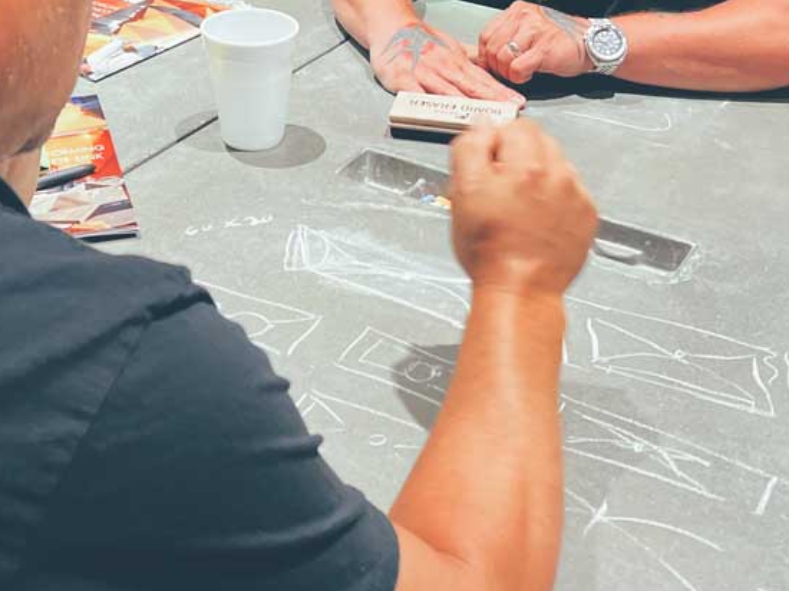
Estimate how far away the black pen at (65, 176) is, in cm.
128.6
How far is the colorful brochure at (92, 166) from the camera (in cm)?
127.2
